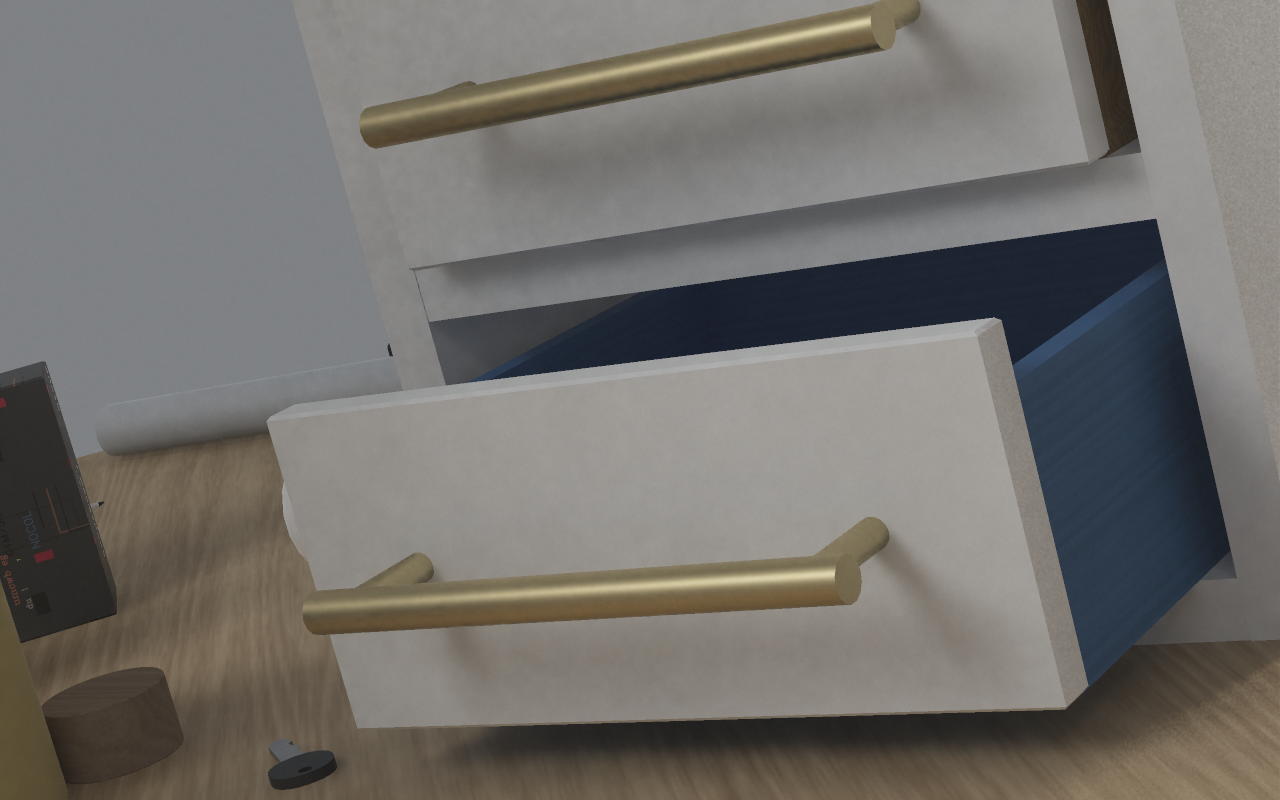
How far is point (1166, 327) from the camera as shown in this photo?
66.7 centimetres

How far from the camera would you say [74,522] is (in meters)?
0.990

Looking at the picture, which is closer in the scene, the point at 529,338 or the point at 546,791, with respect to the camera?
the point at 546,791

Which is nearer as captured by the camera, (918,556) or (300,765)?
(918,556)

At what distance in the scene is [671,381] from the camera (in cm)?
63.3

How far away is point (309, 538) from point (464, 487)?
0.056 m

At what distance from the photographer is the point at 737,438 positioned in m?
0.628

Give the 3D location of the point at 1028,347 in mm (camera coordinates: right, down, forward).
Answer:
(113, -15, 798)

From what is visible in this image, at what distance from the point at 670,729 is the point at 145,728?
0.176 m

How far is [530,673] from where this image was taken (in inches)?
26.96

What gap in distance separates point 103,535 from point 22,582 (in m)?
0.152

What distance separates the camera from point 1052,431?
61.4cm

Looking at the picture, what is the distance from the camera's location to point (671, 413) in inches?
25.04

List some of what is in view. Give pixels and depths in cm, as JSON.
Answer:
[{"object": "key", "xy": [298, 765], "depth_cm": 75.6}]

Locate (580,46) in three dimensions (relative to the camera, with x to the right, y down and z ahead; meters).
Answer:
(-0.015, -0.090, 0.703)

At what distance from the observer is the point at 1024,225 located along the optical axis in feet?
2.180

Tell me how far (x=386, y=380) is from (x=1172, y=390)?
0.603 metres
